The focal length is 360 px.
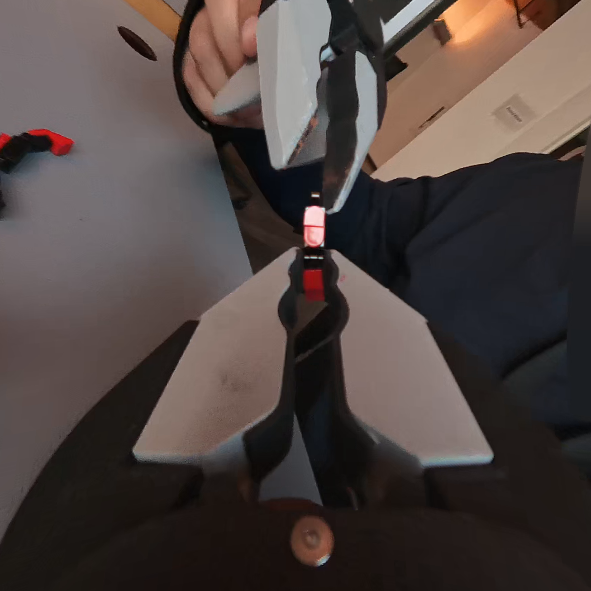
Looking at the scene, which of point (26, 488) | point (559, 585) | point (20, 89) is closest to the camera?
point (559, 585)

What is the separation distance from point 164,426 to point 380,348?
49 millimetres

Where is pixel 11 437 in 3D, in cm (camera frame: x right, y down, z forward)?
(-8.3, 4.2, 11.4)

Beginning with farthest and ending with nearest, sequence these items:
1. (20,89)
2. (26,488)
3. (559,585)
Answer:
(20,89)
(26,488)
(559,585)

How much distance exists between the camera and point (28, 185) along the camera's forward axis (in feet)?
0.54

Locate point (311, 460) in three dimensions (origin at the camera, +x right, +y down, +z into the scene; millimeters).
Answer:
(12, 112, 250)

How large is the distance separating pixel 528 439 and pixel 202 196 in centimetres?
24.8

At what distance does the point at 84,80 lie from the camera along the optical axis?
9.42 inches

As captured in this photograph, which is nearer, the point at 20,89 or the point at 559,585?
the point at 559,585

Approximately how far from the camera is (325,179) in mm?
156

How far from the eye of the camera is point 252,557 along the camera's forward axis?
0.05 meters

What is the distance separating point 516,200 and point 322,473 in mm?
271

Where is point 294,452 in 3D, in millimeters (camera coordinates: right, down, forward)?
(1, 81, 193)

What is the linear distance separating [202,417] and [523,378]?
235 mm

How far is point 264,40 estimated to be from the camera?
0.14 m

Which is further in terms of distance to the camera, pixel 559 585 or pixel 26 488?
pixel 26 488

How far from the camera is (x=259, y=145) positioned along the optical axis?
0.29 meters

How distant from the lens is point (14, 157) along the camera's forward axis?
0.16 m

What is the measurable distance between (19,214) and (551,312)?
0.31m

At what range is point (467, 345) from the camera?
0.26 metres

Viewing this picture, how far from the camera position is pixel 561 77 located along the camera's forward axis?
7.409 feet

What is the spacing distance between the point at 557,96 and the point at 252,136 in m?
2.90

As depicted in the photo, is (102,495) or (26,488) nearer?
(102,495)
